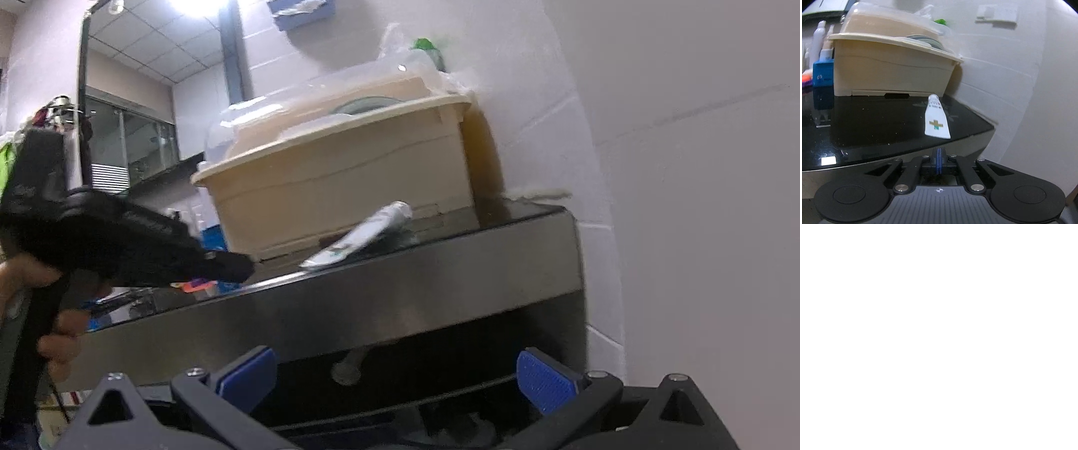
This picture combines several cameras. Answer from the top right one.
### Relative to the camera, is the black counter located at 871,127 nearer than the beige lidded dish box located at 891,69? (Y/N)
Y

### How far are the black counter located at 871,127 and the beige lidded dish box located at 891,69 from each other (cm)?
approx 18.0 cm

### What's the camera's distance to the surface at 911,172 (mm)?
Its depth is about 76 mm.

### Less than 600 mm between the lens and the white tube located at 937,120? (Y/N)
Y

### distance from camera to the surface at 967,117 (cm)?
Approximately 37.5 cm.

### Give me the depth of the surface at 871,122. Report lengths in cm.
I'd estimate 21.3 cm.

